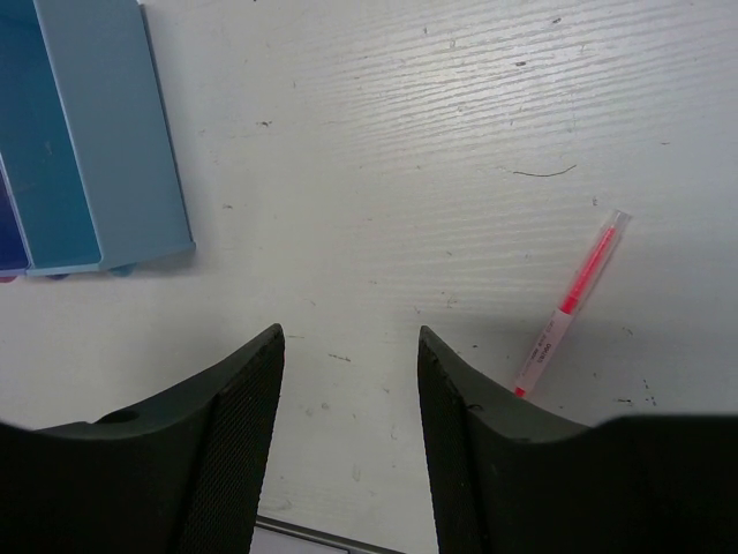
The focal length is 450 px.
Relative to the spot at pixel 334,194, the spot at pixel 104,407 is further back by 15.4 centimetres.
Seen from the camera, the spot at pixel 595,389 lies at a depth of 23.1 centimetres.
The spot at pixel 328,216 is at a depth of 27.3 centimetres.
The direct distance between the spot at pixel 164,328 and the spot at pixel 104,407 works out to 13.4 centimetres.
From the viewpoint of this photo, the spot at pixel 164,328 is 35.8 centimetres away.
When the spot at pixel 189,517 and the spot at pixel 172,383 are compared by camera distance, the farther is the spot at pixel 172,383.
